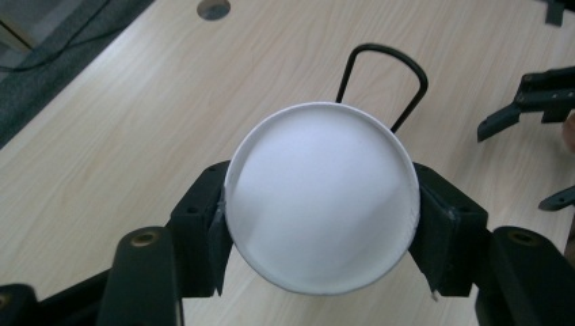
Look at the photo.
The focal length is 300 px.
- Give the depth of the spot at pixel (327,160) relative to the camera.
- Depth: 8.5 centimetres.
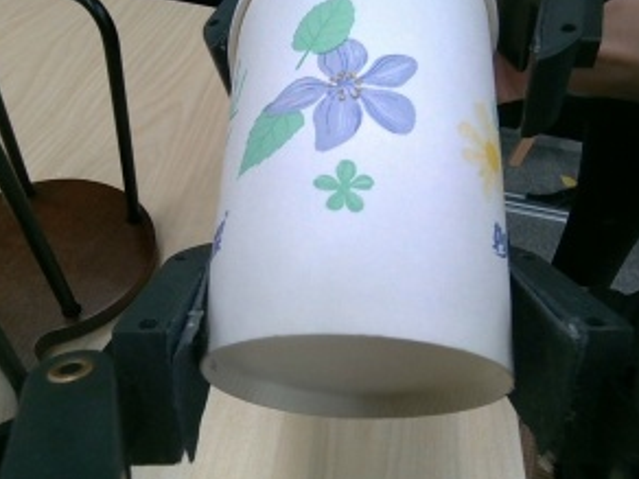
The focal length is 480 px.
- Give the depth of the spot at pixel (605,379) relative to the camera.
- Depth: 6.3 centimetres.
